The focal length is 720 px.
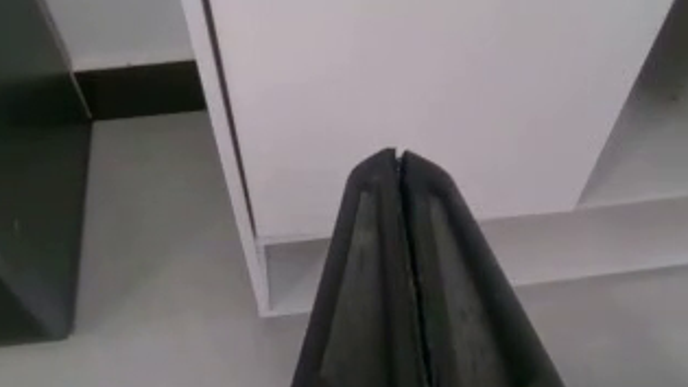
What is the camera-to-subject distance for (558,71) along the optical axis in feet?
1.39

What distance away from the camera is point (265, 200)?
48.9cm

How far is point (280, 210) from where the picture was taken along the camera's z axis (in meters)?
0.50

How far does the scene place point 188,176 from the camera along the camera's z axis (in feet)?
2.40

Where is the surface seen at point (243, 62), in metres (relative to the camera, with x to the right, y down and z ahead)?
(-0.054, -0.071, 0.386)

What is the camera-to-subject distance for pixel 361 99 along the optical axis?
16.58 inches

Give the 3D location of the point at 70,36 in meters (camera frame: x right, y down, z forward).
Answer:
(-0.265, -0.153, 0.693)

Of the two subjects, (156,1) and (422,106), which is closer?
(422,106)

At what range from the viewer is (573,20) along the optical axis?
393mm

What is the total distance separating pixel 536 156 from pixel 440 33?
5.59 inches

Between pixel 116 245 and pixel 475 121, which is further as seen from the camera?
pixel 116 245

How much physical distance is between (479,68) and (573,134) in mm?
100

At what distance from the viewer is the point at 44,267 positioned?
587 millimetres

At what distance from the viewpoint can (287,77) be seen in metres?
0.40

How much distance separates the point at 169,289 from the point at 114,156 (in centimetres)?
17.1

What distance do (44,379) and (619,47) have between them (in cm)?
52.5

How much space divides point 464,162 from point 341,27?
15.0 centimetres

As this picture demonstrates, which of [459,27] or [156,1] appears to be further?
[156,1]

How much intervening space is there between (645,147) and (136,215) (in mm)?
472

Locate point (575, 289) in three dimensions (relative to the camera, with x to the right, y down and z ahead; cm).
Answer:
(21.8, 9.0, 66.7)

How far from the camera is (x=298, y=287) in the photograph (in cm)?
64.3
